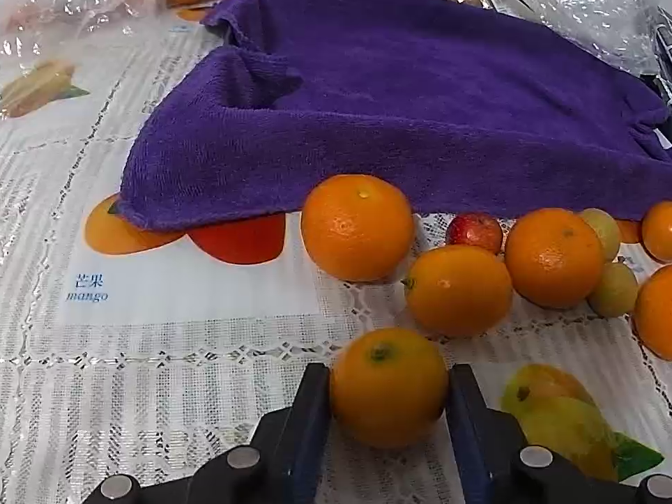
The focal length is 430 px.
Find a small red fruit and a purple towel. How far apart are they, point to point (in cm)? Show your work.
Small red fruit: pixel (482, 231), depth ≈ 16.3 cm
Purple towel: pixel (473, 109), depth ≈ 25.1 cm
Gap across the image ≈ 8.6 cm
Depth gap = 25.1 - 16.3 = 8.8 cm
Distance = √(gap across the image² + depth gap²) = √(8.6² + 8.8²) = 12.3 cm
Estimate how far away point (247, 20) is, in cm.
21.6
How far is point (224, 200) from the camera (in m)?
0.156
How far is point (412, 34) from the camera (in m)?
0.308
